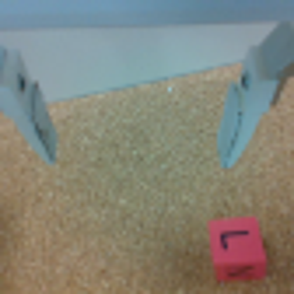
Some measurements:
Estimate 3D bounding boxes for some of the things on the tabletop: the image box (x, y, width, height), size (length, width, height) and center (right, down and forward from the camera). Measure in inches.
red cube: [210, 217, 56, 63]; [1.6, 1.3, 1.4]; [2.7, 3.0, 10.7] in

